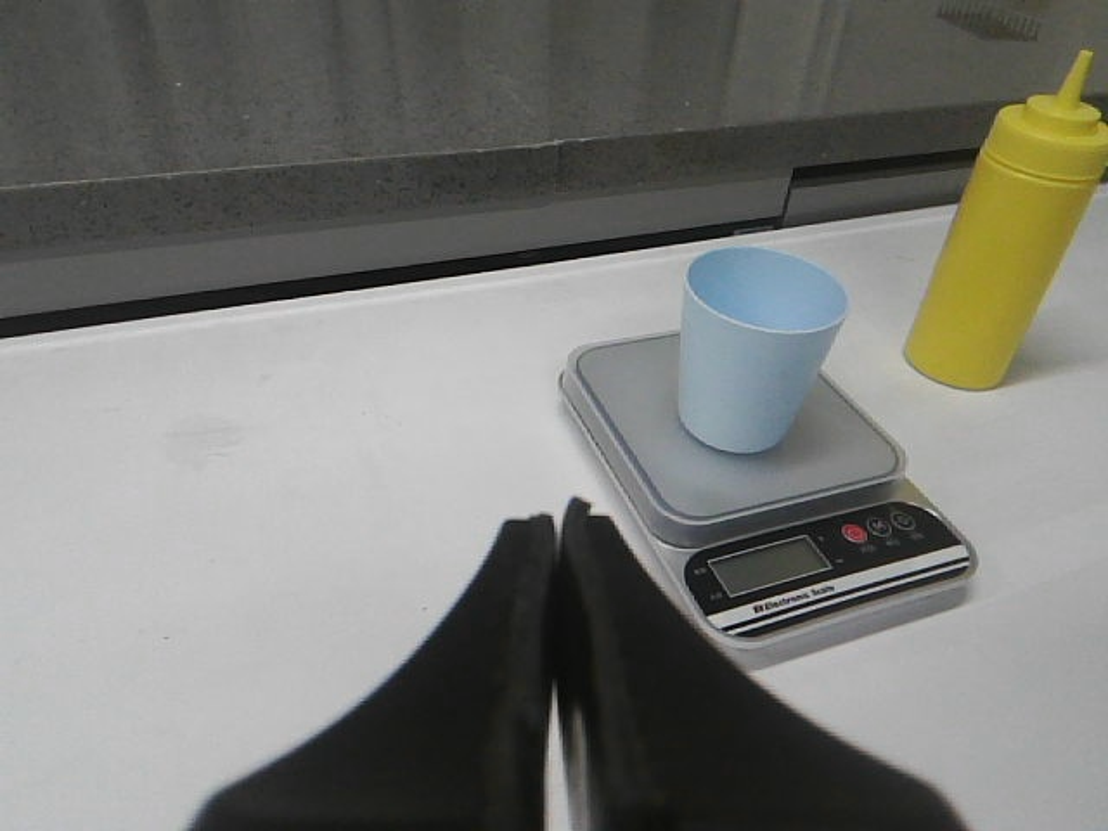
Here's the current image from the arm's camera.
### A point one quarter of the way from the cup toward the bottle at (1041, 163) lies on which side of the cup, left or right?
right

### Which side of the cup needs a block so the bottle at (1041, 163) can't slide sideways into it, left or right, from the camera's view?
right

